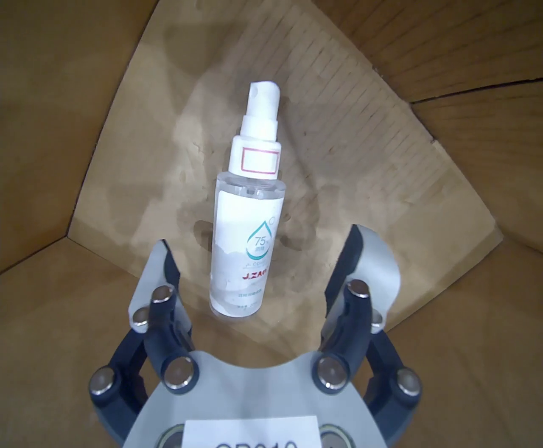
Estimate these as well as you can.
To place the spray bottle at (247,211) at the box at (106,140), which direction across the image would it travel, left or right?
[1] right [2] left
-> [2] left
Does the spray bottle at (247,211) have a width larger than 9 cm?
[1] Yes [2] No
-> [2] No
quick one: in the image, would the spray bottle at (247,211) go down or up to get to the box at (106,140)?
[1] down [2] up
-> [2] up
